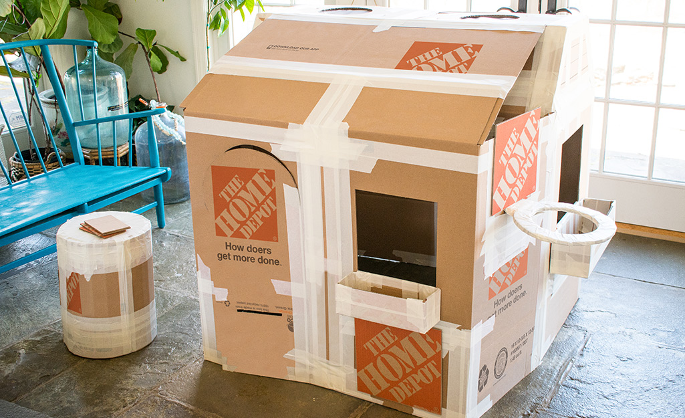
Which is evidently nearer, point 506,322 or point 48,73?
point 506,322

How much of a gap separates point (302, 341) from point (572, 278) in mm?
1001

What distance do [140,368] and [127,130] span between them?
207 cm

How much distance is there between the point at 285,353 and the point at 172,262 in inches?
41.4

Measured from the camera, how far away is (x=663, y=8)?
9.04 feet

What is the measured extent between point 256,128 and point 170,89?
256 cm

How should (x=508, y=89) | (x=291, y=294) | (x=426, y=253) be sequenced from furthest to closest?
(x=426, y=253)
(x=291, y=294)
(x=508, y=89)

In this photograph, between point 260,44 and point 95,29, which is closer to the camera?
point 260,44

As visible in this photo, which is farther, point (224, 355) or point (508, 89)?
point (224, 355)

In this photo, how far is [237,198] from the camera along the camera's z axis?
182 cm

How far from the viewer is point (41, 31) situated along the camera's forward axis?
3.37 metres

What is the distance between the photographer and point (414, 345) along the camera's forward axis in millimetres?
1713

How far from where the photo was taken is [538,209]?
5.56 feet

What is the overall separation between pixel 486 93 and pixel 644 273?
1.48 m

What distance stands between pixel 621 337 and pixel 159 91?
3.10 m

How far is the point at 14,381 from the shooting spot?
2.00 meters

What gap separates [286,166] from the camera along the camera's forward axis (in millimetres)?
1743

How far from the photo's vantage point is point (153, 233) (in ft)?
10.2

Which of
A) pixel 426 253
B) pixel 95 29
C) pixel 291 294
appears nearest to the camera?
pixel 291 294

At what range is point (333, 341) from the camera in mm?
1845

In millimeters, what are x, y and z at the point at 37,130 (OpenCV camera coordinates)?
(-1917, -495, 4098)

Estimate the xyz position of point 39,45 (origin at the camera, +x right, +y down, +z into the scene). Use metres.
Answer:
(-1.44, -0.78, 3.11)

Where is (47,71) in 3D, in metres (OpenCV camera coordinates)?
(-1.33, -0.62, 2.96)
